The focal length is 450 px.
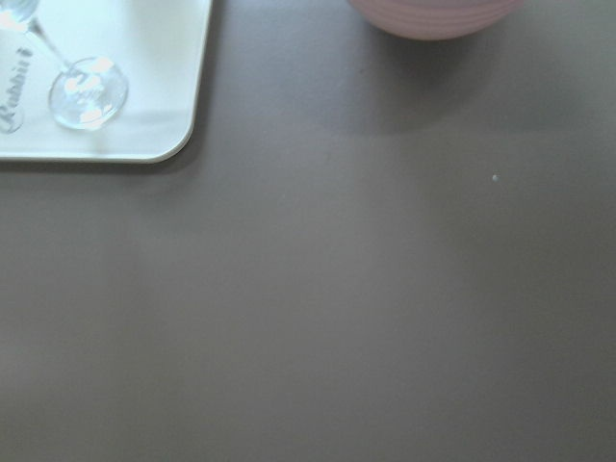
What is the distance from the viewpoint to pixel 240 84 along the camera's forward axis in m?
0.372

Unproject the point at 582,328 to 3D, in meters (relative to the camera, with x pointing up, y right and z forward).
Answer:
(-0.063, 0.183, 0.297)

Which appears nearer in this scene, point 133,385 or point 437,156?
point 133,385

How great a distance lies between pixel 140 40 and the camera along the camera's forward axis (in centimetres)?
39.0

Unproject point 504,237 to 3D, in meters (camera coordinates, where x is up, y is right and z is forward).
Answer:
(-0.003, 0.140, 0.318)

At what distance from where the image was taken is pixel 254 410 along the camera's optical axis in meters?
0.290

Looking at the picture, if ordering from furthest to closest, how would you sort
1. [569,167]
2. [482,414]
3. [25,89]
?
[25,89]
[569,167]
[482,414]

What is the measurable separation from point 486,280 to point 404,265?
0.185ft

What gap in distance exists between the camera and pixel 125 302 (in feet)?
1.037

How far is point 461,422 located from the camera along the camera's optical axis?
0.284 m

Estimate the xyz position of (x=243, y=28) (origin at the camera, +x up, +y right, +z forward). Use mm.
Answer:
(178, -57, 388)

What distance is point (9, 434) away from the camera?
0.296m

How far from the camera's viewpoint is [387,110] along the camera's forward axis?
0.357m

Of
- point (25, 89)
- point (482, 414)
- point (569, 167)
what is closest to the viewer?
point (482, 414)

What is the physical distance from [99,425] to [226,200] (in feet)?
0.575

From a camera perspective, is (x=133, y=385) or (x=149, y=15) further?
(x=149, y=15)

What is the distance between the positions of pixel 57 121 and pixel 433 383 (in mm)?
357

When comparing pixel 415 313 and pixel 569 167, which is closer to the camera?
pixel 415 313

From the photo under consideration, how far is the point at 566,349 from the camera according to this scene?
0.294 meters

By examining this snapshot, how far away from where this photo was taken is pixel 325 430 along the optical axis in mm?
284

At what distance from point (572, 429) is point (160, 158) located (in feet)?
1.127

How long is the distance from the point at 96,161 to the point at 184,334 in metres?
0.160

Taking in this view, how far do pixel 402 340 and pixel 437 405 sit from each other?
0.045 metres
